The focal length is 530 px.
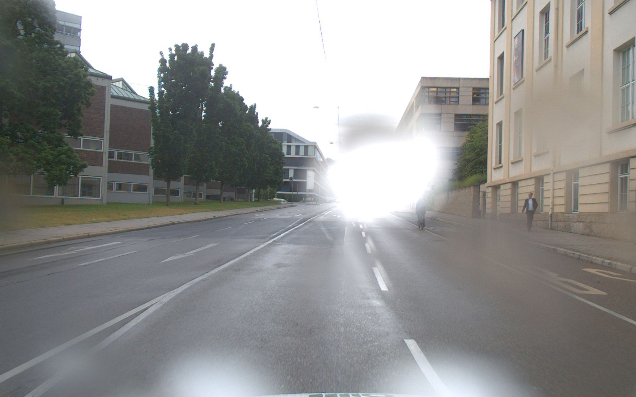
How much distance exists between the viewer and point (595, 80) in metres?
23.4

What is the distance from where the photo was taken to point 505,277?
435 inches

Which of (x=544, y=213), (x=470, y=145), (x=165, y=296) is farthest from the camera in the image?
(x=470, y=145)

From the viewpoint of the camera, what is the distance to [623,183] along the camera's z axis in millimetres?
21429

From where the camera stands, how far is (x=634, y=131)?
20106mm

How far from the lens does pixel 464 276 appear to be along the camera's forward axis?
11.0 metres

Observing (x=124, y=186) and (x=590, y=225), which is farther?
(x=124, y=186)

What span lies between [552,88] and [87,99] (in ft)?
92.9

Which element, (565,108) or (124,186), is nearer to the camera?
(565,108)

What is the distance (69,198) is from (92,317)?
125ft

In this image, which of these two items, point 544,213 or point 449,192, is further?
point 449,192

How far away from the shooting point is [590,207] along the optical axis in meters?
23.4

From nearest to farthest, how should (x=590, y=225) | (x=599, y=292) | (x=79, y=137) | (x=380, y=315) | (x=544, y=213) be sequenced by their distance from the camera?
(x=380, y=315), (x=599, y=292), (x=590, y=225), (x=544, y=213), (x=79, y=137)

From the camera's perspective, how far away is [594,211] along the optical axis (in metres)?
23.0

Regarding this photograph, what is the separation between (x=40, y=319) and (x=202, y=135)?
54250 mm

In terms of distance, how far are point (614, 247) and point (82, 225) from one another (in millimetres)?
20032

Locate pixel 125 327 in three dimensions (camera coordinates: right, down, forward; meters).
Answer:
(-2.30, 1.46, 6.23)

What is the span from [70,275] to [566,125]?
24060 millimetres

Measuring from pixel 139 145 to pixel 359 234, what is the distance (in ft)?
120

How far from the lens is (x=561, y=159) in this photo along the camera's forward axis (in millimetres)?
27029

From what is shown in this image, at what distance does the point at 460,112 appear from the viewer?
75.1 metres

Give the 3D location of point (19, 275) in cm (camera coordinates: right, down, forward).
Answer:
(-595, 149, 1048)

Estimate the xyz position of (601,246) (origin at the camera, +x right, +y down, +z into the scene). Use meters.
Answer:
(8.94, 1.58, 17.21)
